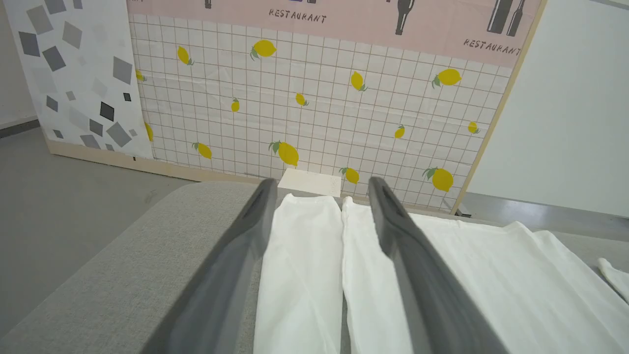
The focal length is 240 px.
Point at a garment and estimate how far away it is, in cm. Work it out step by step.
Pixel: (300, 293)
Edge pixels: (261, 273), (341, 277)
Size in pixels = sqrt((341 - 261)**2 + (277 - 273)**2) = 80 px
Real size ~ 8.8 cm
Distance from the camera = focal length * real size / size in pixels = 240 * 8.8 / 80 = 26.4 cm
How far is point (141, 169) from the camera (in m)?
1.070
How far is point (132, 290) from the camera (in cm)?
23.5
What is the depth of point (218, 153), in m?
0.979
